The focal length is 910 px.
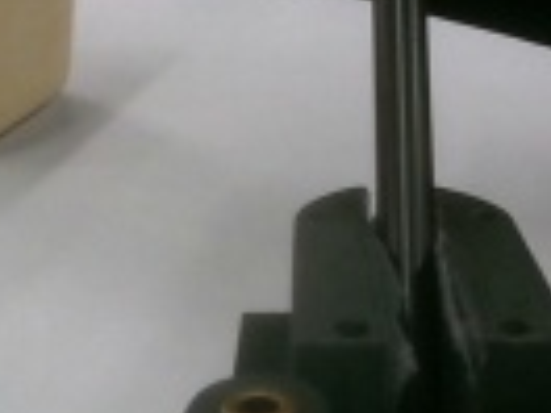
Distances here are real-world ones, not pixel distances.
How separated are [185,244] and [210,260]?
0.47 inches

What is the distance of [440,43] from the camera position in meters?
0.515

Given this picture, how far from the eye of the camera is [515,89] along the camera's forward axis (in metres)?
0.479

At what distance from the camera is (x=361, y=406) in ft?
0.244

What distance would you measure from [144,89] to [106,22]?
2.94 inches

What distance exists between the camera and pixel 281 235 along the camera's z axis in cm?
32.9

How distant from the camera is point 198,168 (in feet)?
1.177

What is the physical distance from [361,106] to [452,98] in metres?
0.056

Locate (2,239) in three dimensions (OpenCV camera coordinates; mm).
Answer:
(-90, 11, 300)

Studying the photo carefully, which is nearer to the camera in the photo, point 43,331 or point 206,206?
point 43,331

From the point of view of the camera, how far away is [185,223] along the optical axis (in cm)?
32.6

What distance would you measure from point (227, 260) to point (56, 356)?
7.3cm

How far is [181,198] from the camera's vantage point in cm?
34.0

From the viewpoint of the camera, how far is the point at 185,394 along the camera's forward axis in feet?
0.837

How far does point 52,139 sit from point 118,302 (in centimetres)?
10.2

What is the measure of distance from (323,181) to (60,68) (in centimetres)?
11.5

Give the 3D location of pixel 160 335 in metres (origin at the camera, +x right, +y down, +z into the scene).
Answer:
(-0.034, 0.039, 0.273)

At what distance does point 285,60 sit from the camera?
46.1 centimetres

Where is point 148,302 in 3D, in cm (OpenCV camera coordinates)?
(-4.0, 3.0, 28.6)
